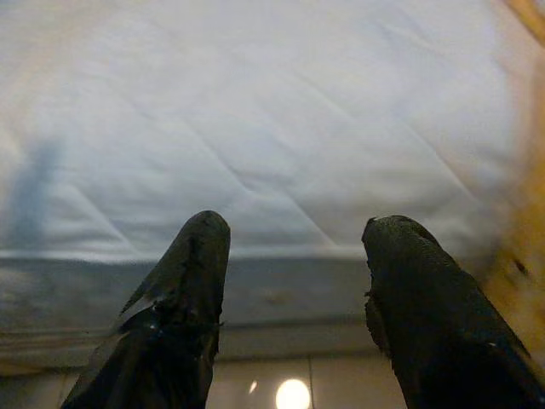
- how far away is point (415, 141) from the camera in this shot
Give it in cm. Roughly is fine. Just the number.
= 29
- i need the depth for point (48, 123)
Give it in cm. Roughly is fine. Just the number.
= 35
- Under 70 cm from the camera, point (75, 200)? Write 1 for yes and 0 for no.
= 1
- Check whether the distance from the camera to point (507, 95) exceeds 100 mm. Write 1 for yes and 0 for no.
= 1
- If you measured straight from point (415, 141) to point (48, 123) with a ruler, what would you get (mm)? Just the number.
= 354
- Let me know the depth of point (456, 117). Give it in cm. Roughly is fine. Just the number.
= 28
